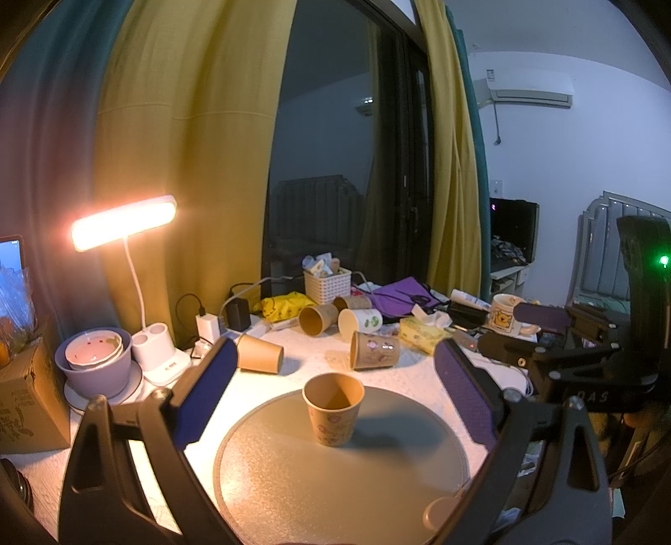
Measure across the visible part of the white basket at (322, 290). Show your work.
Actual size ≈ 12.2 cm
Opposite edges: (305, 289), (350, 283)
Apparent size = √((350 - 305)² + (289 - 283)²) = 45 px
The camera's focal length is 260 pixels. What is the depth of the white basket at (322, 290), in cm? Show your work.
Distance from the camera = focal length · actual size / apparent size = 260 · 12.2 / 45 = 70.5 cm
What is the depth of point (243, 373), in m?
0.44
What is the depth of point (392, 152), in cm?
117.2
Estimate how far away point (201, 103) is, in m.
0.40
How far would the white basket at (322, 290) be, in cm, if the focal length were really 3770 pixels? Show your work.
Distance from the camera = focal length · actual size / apparent size = 3770 · 12.2 / 45 = 1022.1 cm
